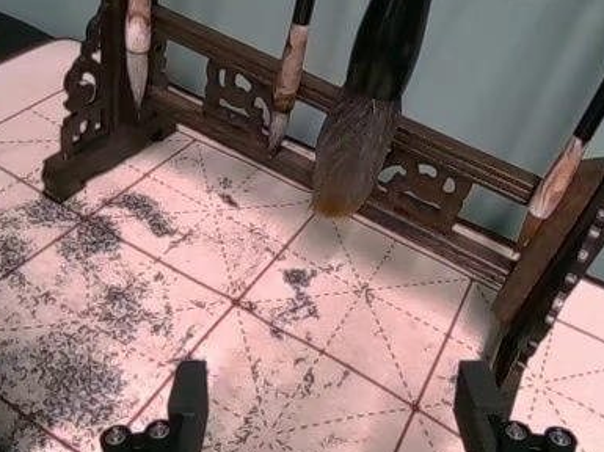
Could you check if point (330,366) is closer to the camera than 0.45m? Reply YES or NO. YES.
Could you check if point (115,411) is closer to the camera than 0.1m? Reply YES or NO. NO.
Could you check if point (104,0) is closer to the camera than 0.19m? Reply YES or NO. NO.
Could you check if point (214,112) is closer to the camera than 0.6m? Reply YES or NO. YES.
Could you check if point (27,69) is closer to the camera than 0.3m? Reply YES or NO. NO.
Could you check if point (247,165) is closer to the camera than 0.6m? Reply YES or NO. YES.
